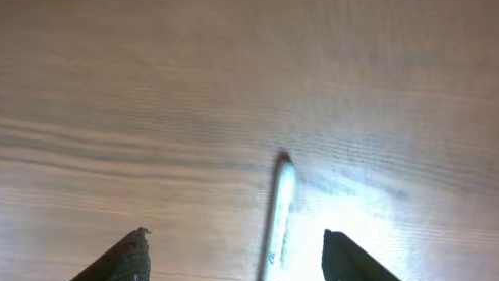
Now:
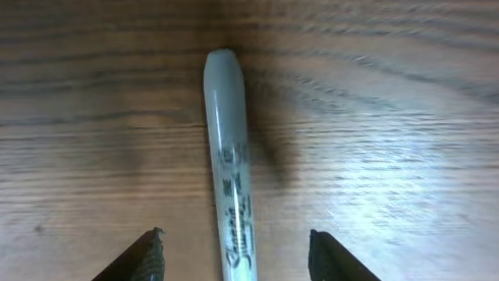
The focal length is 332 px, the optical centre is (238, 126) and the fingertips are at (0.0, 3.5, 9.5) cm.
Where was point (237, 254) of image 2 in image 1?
[275, 256]
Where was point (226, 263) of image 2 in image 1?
[268, 260]
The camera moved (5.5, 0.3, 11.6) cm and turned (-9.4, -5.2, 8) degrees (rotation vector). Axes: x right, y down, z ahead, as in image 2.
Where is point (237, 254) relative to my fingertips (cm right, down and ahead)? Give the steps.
Match in image 1: (275, 256)
Lens distortion: small
With the camera's turn undone = (275, 256) rotated by (9.4, 5.2, -8) degrees = (317, 190)
Parallax in x = 317 - 237 = 80 px
Pixels from centre = 317 - 238 = 79 px
Depth = (focal length * move right - pixels from centre * move ahead) / parallax = (332 * 5.5 - 79 * 11.6) / 80 = (1826 - 916.4) / 80 = 909.6 / 80 = 11.4 cm
Right of the camera = (x - centre x) * depth / focal length = (237 - 238) * 11.4 / 332 = 0.0 cm
Down from the camera = (y - centre y) * depth / focal length = (254 - 126) * 11.4 / 332 = 4.4 cm
From the fingertips = (right, down, depth) - fingertips = (0.0, 4.4, 11.4) - (0.0, 3.5, 9.5) = (0.0, 0.9, 1.9) cm
Between the fingers? maybe
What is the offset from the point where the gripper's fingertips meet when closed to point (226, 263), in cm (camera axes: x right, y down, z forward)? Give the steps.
Match in image 1: (268, 260)
Lens distortion: small
With the camera's turn undone = (268, 260) rotated by (9.4, 5.2, -8) degrees = (311, 194)
Parallax in x = 311 - 226 = 85 px
Pixels from centre = 311 - 238 = 73 px
Depth = (focal length * move right - pixels from centre * move ahead) / parallax = (332 * 5.5 - 73 * 11.6) / 85 = (1826 - 846.8) / 85 = 979.2 / 85 = 11.5 cm
Right of the camera = (x - centre x) * depth / focal length = (226 - 238) * 11.5 / 332 = -0.4 cm
Down from the camera = (y - centre y) * depth / focal length = (263 - 126) * 11.5 / 332 = 4.7 cm
From the fingertips = (right, down, depth) - fingertips = (-0.4, 4.7, 11.5) - (0.0, 3.5, 9.5) = (-0.4, 1.2, 2.0) cm
Between the fingers? no
